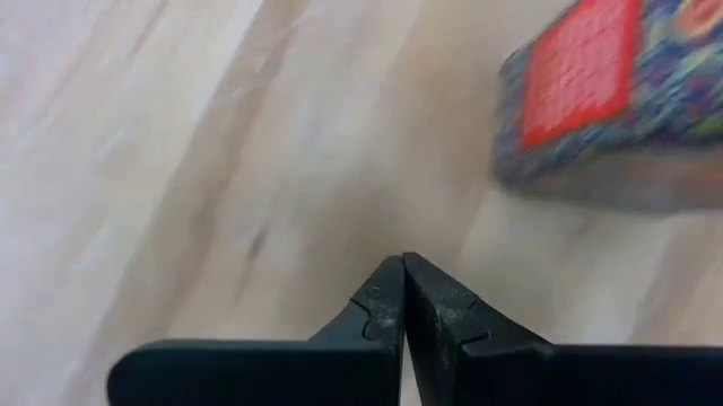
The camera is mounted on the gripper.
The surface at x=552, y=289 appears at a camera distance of 11.2 cm.
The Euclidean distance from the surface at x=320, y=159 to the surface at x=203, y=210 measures 3.7 cm.
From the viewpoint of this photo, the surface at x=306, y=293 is 10.8 cm away.
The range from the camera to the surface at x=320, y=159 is 10.9 cm.
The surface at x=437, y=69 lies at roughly 11.1 cm from the camera.
